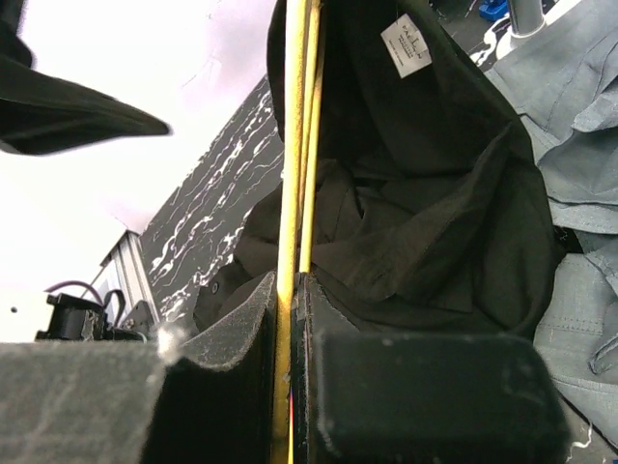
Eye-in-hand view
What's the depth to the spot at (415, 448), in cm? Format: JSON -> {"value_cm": 3.1}
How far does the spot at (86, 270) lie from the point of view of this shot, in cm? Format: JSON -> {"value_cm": 75.8}
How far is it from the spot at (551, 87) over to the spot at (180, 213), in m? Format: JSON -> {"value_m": 0.565}
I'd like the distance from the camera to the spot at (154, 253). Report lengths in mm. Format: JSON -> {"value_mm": 658}
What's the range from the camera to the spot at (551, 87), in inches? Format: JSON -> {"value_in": 12.0}
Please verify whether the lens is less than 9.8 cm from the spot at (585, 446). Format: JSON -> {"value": false}
